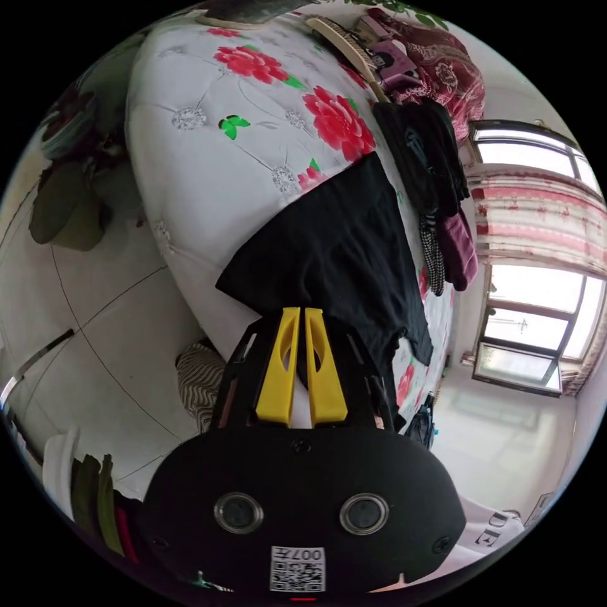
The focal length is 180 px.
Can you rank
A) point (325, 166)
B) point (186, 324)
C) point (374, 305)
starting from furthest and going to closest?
point (186, 324), point (374, 305), point (325, 166)

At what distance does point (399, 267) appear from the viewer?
37.3 centimetres

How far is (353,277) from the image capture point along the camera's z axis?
280 mm

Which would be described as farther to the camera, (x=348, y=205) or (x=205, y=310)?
(x=348, y=205)

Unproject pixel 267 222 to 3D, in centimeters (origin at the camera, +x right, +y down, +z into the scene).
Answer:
(-4.2, -9.1, 17.5)

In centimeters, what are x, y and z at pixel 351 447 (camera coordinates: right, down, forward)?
(1.5, 4.5, 4.5)

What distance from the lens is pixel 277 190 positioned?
6.91 inches

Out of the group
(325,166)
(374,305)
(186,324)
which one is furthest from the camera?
(186,324)

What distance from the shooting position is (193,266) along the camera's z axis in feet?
0.495

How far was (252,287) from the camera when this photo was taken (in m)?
0.177

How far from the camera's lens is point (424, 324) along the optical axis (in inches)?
25.38

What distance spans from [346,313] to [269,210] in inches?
7.37

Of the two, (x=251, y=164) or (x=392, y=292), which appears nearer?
(x=251, y=164)

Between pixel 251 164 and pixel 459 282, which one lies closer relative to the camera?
pixel 251 164

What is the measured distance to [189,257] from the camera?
5.78 inches

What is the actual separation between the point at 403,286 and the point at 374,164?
287mm

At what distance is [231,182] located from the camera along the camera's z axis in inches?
5.59

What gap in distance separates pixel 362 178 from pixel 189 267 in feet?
1.004

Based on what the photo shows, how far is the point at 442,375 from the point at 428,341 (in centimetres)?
237.0

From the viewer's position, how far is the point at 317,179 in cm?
21.5

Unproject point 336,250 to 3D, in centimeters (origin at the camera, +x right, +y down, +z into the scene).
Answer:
(4.3, -8.2, 24.6)

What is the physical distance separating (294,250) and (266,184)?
82 millimetres

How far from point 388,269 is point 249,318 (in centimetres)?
29.9
